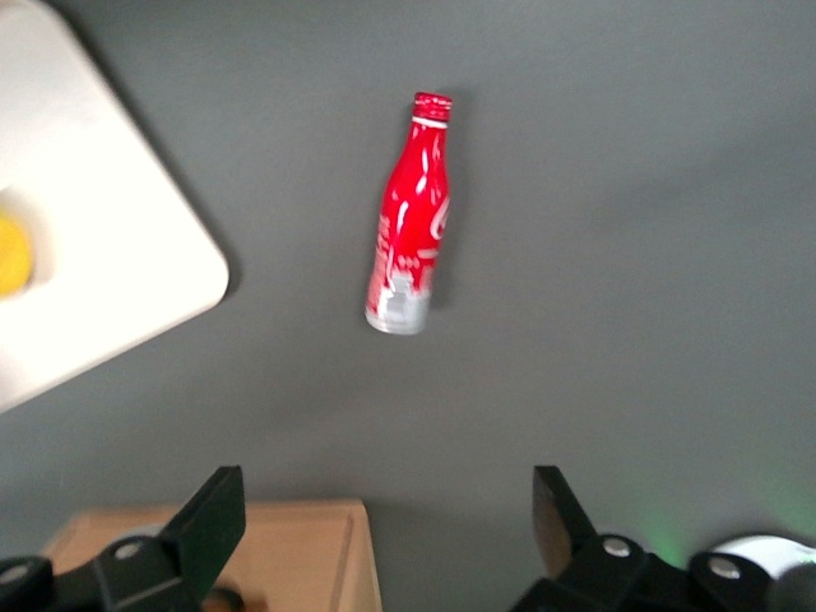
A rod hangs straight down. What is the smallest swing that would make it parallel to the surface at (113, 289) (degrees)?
89

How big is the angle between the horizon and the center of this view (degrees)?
68

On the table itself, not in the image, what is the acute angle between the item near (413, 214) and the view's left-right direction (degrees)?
80

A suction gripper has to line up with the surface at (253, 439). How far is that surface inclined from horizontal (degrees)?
0

